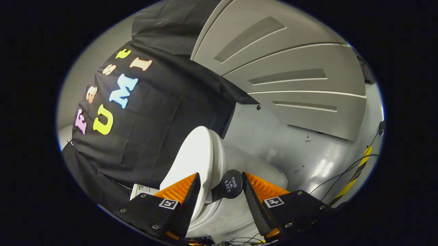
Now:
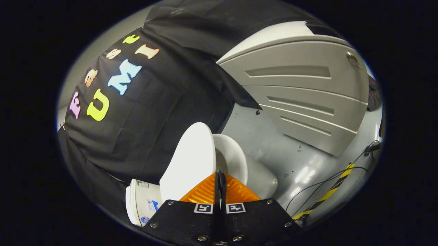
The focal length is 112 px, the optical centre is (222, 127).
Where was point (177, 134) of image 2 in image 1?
[180, 141]
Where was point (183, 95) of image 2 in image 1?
[182, 102]
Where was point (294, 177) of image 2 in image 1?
[306, 173]
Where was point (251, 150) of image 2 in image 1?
[256, 148]
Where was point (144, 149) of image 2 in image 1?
[151, 158]
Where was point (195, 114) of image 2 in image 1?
[197, 119]
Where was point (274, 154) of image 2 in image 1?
[281, 149]
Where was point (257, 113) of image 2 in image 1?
[258, 108]
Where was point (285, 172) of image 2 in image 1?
[295, 168]
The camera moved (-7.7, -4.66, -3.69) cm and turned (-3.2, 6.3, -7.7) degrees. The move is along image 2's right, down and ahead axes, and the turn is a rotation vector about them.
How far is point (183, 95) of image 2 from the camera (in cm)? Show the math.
Match in image 1: (182, 102)
Lens distortion: too large to triangulate
Estimated depth ≈ 94.4 cm
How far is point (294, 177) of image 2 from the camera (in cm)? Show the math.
Match in image 1: (306, 173)
Lens distortion: too large to triangulate
Estimated depth ≈ 44.6 cm
